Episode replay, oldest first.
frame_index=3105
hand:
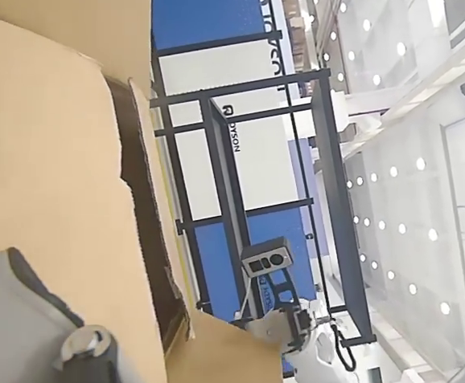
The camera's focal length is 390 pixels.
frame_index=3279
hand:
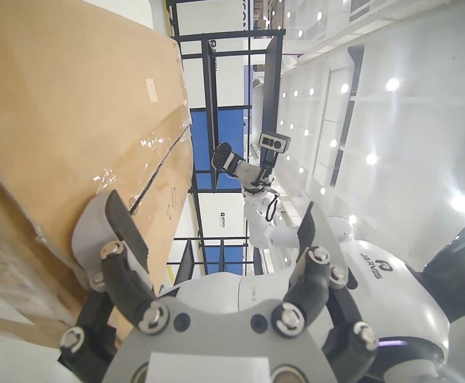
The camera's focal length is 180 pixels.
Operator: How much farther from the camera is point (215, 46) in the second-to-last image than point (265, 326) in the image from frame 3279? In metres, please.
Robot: 3.21 m.
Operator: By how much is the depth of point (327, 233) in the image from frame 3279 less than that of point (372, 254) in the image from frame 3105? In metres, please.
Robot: 6.56 m.
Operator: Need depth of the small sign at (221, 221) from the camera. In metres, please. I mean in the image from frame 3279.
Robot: Around 3.84 m.
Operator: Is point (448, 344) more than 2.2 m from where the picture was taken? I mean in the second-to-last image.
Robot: Yes.
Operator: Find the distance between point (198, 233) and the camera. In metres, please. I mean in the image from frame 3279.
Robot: Around 3.80 m.
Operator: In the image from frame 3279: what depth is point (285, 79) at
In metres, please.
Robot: Around 5.93 m.
